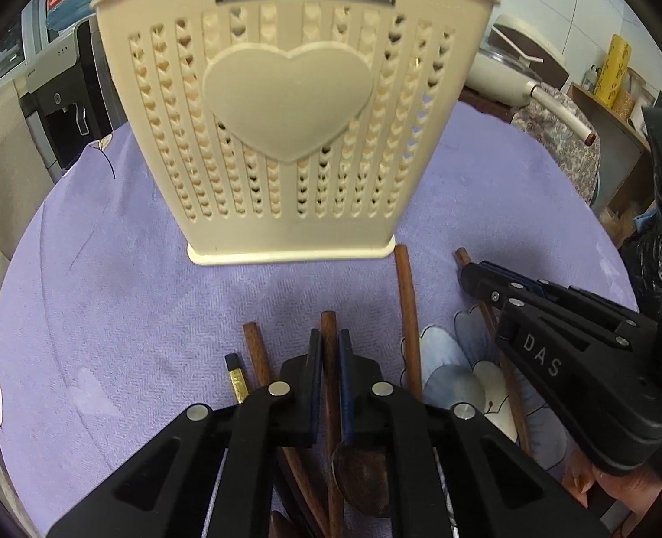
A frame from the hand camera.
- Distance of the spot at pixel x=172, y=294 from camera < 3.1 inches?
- no
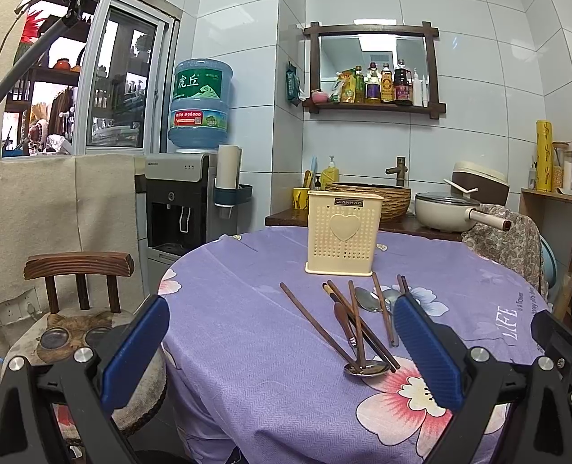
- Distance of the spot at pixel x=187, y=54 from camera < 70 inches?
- yes
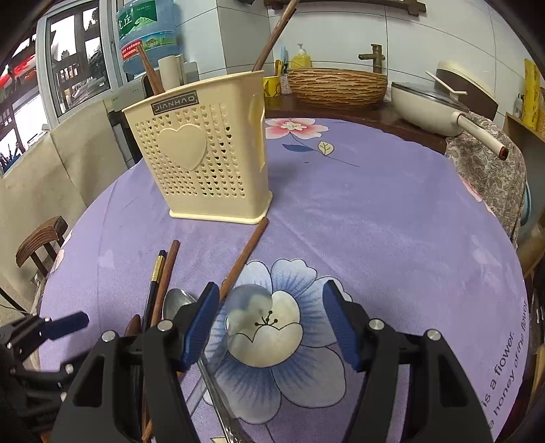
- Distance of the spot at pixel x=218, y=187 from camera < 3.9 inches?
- no
